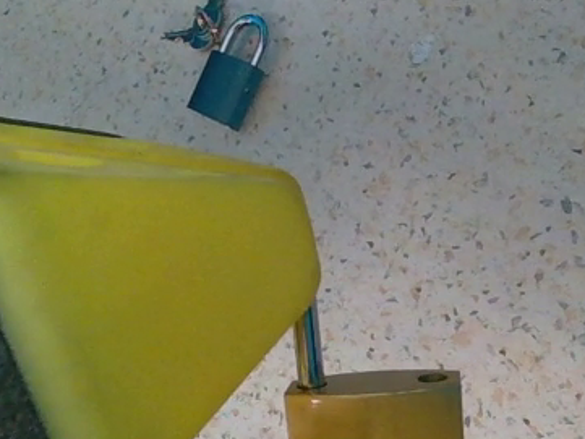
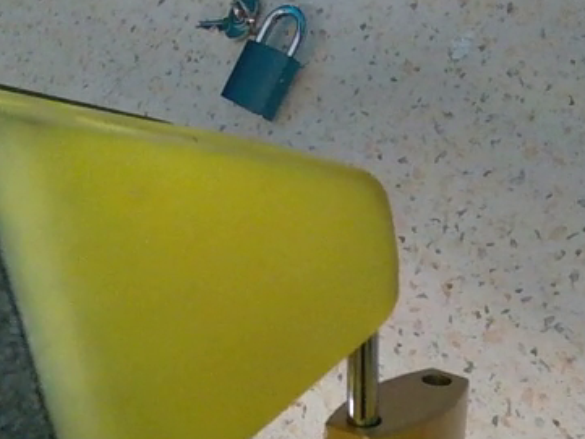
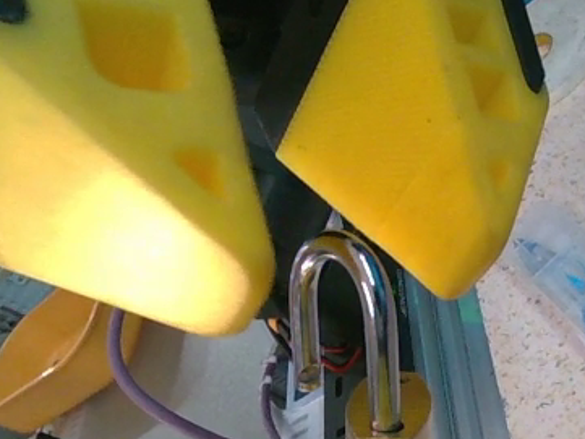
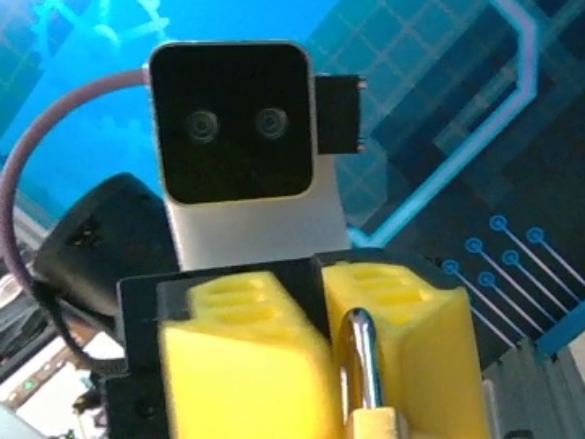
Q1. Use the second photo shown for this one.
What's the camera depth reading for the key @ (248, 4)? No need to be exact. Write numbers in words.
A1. Twenty-six centimetres.

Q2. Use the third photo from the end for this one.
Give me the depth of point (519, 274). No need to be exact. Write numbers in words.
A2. Eighteen centimetres.

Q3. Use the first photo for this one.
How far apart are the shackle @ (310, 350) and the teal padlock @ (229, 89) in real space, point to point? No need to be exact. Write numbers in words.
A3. Seventeen centimetres.

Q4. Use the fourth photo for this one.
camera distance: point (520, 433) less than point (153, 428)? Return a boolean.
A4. False

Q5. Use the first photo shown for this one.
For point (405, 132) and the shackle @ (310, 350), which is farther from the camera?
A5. Point (405, 132).

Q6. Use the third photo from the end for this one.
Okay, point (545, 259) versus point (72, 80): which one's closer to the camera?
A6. Point (545, 259).

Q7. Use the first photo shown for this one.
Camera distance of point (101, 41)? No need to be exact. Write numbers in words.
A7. Thirty-one centimetres.

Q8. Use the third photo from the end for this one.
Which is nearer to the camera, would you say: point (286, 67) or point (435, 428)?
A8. Point (435, 428).

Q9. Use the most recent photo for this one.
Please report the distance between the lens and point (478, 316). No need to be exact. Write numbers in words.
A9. Seventy-one centimetres.

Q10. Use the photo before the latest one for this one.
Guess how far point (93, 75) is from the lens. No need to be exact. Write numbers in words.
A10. Seven centimetres.

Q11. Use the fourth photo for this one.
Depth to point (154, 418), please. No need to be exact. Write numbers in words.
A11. Seventeen centimetres.

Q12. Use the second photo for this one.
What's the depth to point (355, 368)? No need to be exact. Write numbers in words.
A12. Eight centimetres.

